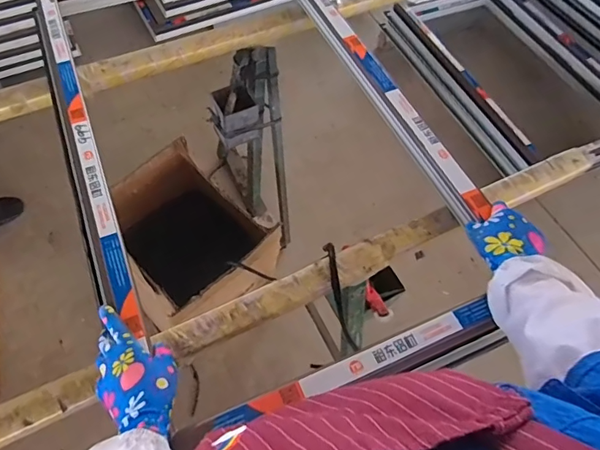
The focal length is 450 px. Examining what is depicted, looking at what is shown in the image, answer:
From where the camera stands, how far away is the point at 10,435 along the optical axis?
570 mm

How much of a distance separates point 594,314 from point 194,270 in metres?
1.136

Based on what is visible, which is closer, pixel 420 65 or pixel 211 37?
pixel 211 37

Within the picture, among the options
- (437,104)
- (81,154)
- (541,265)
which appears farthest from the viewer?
(437,104)

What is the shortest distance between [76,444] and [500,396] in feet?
4.501

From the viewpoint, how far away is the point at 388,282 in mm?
963

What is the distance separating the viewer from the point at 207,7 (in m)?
2.012

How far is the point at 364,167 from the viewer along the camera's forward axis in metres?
1.883

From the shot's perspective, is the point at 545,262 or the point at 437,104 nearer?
the point at 545,262

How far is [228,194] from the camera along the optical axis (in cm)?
178.0

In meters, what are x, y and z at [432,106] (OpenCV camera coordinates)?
(0.618, -0.564, 2.129)

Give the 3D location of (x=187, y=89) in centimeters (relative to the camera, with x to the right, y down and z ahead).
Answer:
(-53.3, -64.4, 202.9)

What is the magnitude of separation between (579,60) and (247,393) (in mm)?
2061

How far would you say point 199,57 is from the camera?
0.938 meters

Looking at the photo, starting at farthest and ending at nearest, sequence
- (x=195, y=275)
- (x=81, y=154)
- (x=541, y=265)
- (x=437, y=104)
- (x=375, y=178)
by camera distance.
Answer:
(x=437, y=104) → (x=375, y=178) → (x=195, y=275) → (x=81, y=154) → (x=541, y=265)

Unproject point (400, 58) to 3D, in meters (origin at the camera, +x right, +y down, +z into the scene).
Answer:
(0.488, -0.822, 2.184)

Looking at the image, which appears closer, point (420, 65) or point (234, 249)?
point (234, 249)

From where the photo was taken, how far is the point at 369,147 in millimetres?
1889

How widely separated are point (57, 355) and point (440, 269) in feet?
4.382

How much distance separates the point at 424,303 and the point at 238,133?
0.940 metres

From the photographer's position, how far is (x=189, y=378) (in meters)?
1.433

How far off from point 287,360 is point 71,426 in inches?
26.13

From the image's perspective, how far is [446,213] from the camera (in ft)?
2.587
